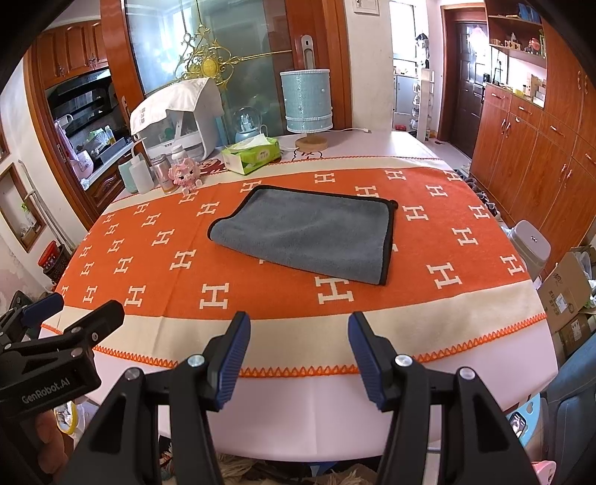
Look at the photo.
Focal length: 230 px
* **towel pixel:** (308, 232)
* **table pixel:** (298, 421)
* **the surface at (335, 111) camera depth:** 69.4cm
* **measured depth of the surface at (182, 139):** 60.8cm
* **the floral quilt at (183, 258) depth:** not in view
